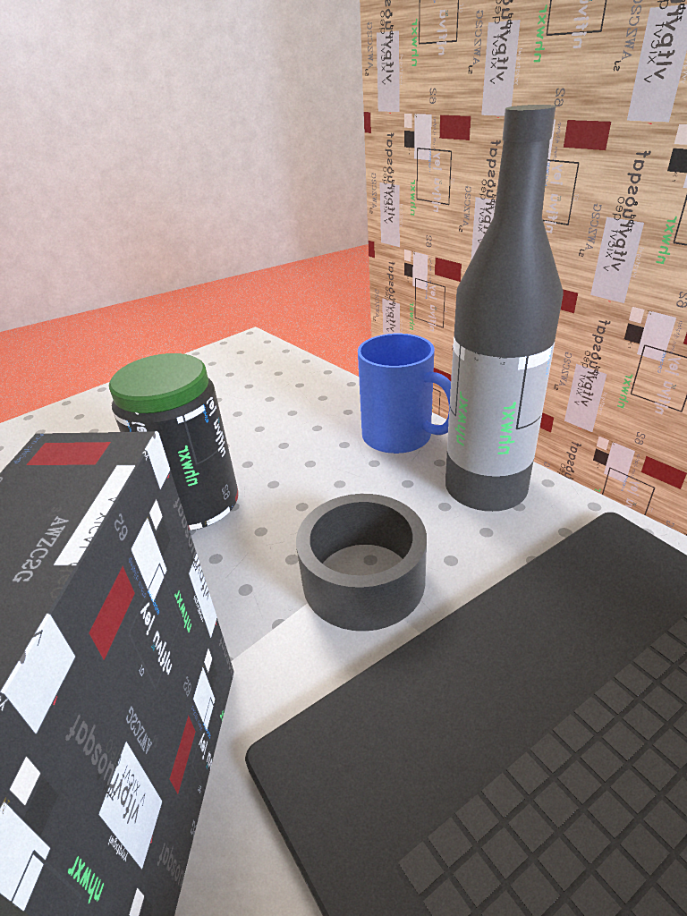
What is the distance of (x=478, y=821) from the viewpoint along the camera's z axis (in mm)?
288

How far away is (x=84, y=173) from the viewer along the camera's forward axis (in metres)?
2.71

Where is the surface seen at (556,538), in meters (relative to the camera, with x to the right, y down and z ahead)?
(0.177, 0.067, 0.461)

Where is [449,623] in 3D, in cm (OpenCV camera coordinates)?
(7.4, 11.5, 38.6)

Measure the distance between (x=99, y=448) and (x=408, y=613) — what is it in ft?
0.82

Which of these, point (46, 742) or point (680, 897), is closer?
point (46, 742)

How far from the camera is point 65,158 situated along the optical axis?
8.660 feet

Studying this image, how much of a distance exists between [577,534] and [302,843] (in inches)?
11.70

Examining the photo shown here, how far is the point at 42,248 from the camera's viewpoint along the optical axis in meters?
2.77

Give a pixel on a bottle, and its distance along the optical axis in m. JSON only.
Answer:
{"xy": [505, 328], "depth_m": 0.390}

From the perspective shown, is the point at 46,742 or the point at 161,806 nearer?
the point at 46,742

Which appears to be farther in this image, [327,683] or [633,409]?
[633,409]

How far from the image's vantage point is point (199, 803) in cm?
30.9

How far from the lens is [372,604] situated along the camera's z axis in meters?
0.38

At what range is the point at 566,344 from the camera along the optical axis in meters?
0.74

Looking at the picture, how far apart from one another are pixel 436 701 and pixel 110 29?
317.9cm

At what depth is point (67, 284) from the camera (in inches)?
114.49

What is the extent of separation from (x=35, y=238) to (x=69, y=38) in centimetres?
87.2
